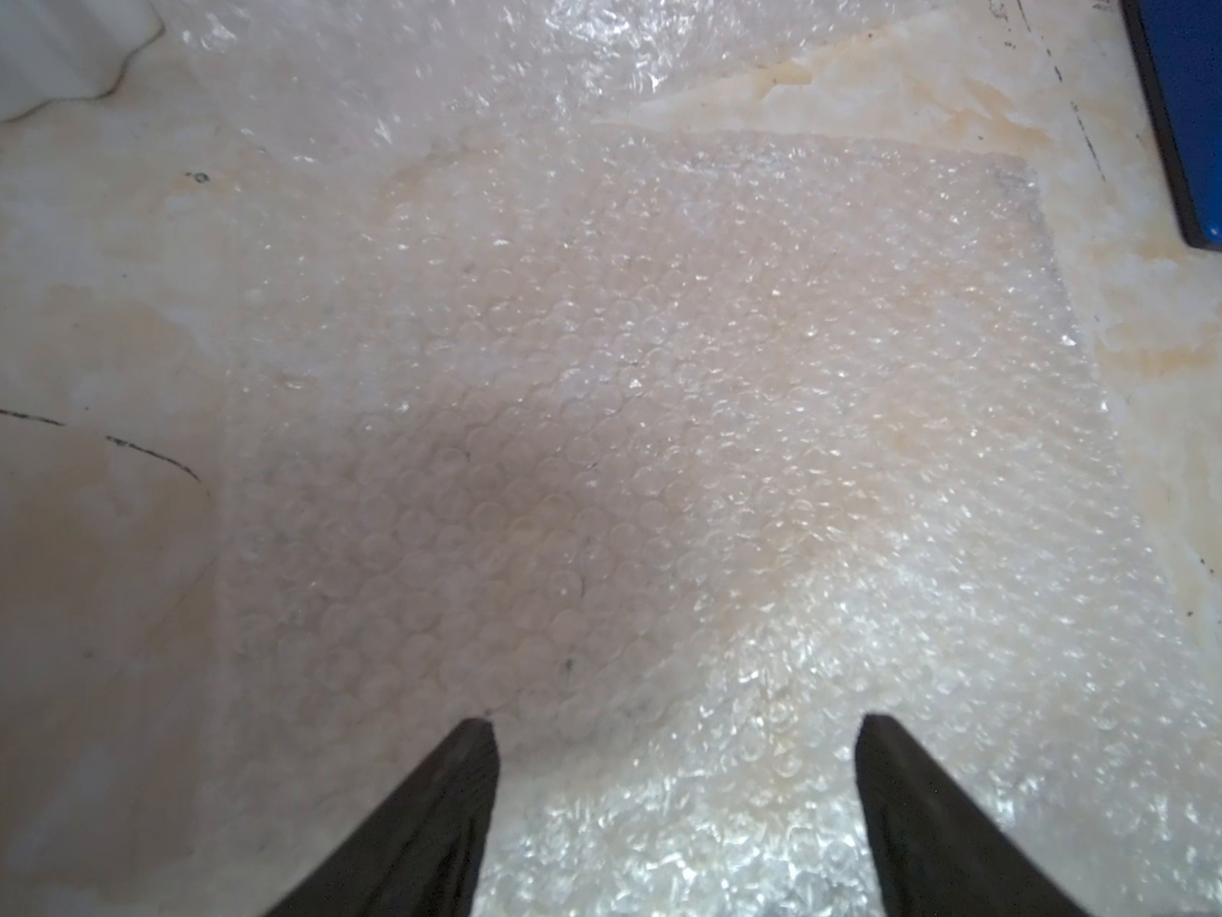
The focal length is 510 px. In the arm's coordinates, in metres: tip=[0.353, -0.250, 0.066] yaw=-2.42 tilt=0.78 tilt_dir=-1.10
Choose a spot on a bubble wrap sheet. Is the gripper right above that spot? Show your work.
Bubble wrap sheet: at (674, 466)
Spot straight below the gripper: (628, 701)
Offset right in the image ≈ 0.013 m
Offset up in the image ≈ 0.063 m
Image right, in the arm's axes = (cos(yaw), sin(yaw)) = (cos(-2.42), sin(-2.42)) = (-0.751, -0.661)
Image up, in the arm's axes = (-sin(yaw), cos(yaw)) = (0.661, -0.751)
Move = offset right × image right + offset up × image up = 0.013 × (-0.751, -0.661) + 0.063 × (0.661, -0.751) = (0.032, -0.056) m
Target = tip + move = (0.353, -0.250) + (0.032, -0.056) = (0.385, -0.306) m
Length of the move = √(0.032² + (-0.056)²) = 0.064 m
Lined up (within 0.02 m)? 0.064 ≥ 0.02, so no
